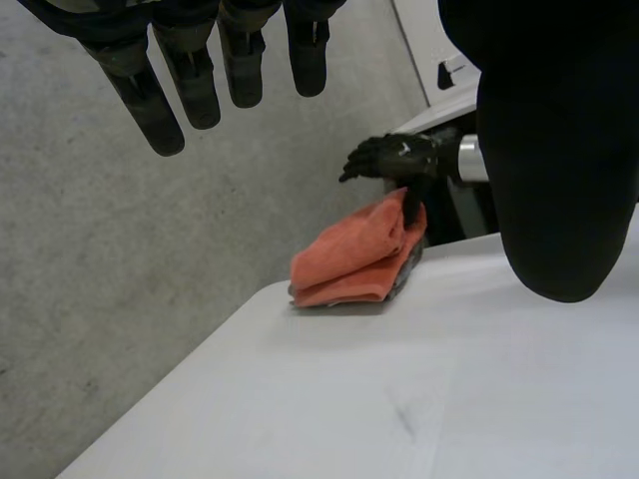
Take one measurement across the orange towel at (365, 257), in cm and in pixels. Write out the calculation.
Physical size ~ 25.4 cm
Edges: (294, 298), (425, 224)
Apparent size = sqrt((425 - 294)**2 + (298 - 224)**2) = 150 px
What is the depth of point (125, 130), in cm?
76.7
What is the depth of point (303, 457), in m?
0.38
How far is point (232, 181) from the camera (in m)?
0.98
